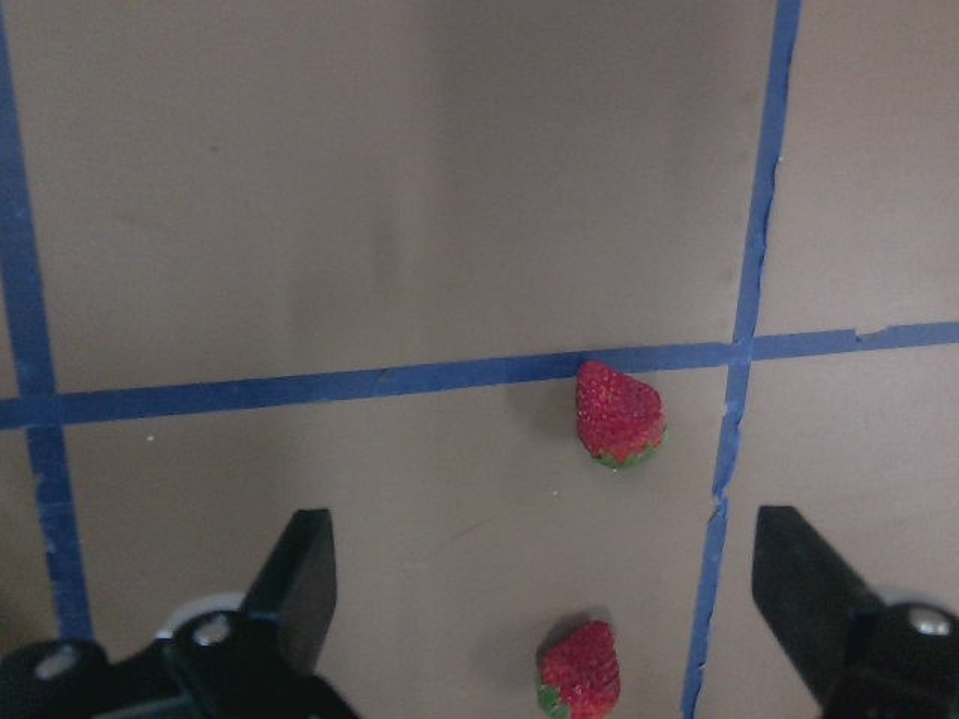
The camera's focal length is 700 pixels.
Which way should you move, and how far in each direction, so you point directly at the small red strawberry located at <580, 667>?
Jog 2.1 cm right and 10.1 cm down.

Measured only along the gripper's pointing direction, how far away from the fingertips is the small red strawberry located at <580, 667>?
Still 9.0 cm.

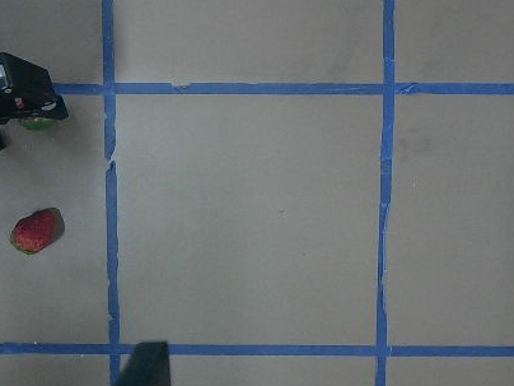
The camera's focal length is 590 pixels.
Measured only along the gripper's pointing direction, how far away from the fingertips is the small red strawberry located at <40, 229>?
Still 33.9 cm.

